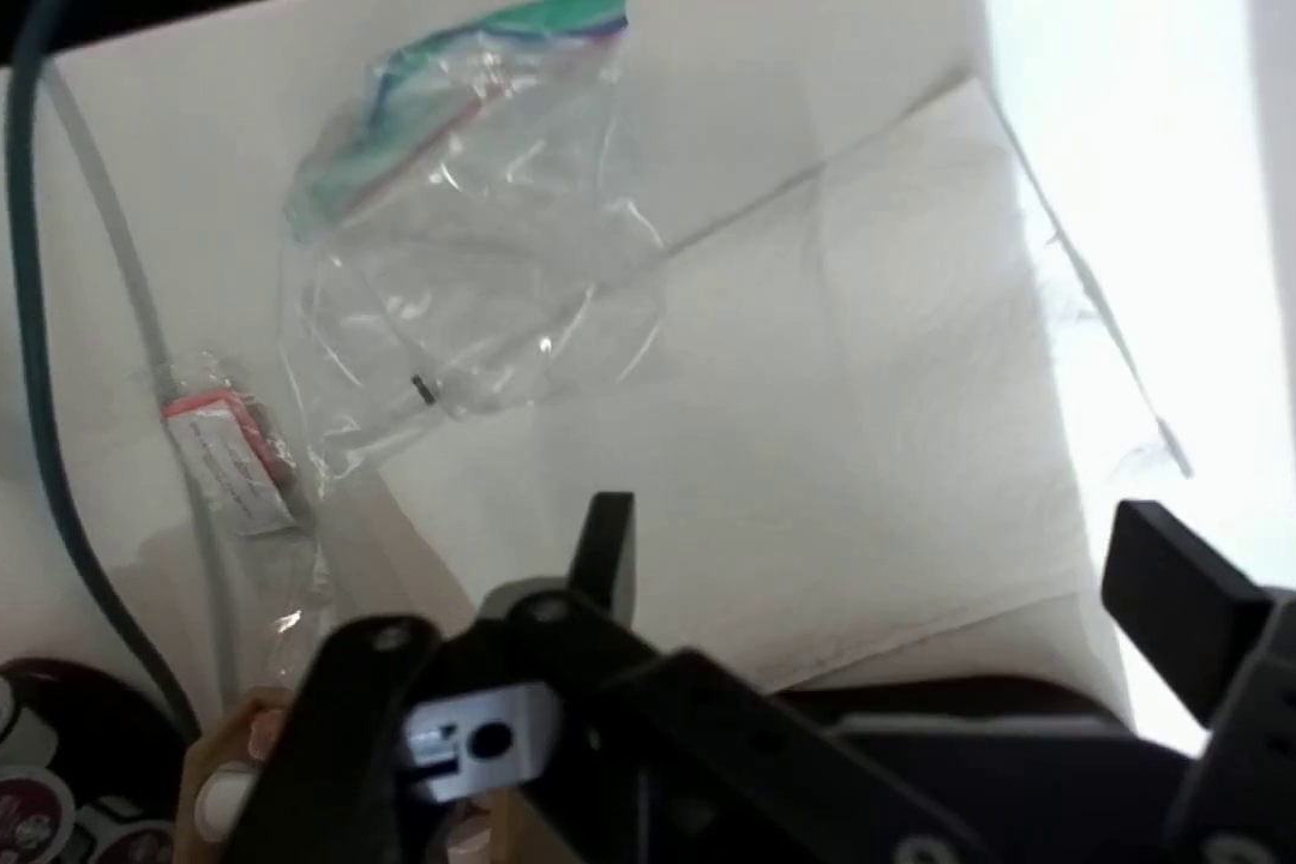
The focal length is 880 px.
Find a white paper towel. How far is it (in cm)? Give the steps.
Location: (870, 445)
Endpoints: (670, 260), (899, 644)
Span in pixels = sqrt((899 - 670)**2 + (644 - 260)**2) = 447 px
Real span ~ 18.1 cm
Depth = focal length * real span / span in pixels = 880 * 18.1 / 447 = 35.6 cm
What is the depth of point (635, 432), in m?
0.349
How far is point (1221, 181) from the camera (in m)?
0.270
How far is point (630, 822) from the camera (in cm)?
9.9
